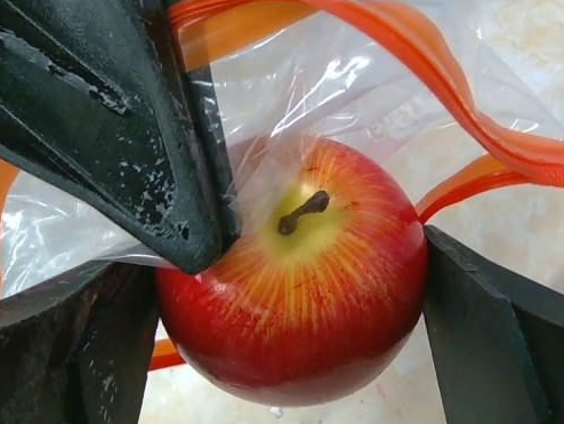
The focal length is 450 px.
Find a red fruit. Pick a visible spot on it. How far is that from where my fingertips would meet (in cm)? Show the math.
Where the fingertips would meet: pixel (296, 238), depth: about 14.9 cm
Red fruit: pixel (309, 305), depth: about 10.0 cm
Forward = object depth - fingertip depth = 10.0 - 14.9 = -4.9 cm
Right of the fingertips: about 0.4 cm
Down from the fingertips: about 0.8 cm
Distance = sqrt(forward^2 + right^2 + down^2) = sqrt((-4.9)^2 + 0.4^2 + 0.8^2) = 5.0 cm
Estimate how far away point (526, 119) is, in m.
0.351
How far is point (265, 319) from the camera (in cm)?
9.9
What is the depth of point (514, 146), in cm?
12.0
